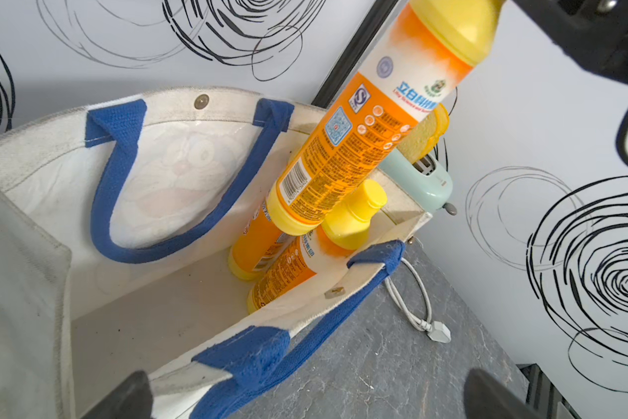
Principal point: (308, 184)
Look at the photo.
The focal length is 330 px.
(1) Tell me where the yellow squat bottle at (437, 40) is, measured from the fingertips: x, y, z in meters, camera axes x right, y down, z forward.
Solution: (0.068, -0.125, 0.079)
